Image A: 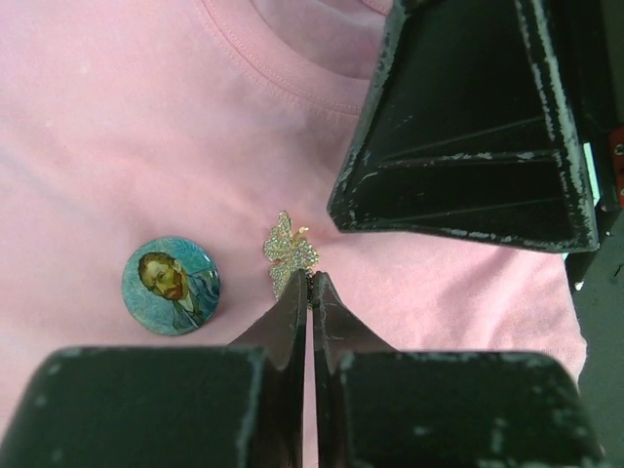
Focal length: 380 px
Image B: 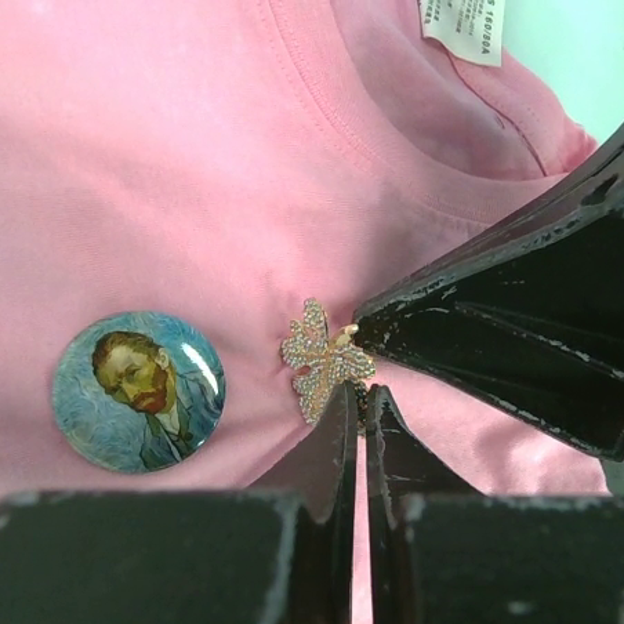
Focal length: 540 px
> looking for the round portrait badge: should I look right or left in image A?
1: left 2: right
1: left
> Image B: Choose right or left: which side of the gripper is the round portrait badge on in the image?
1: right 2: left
2: left
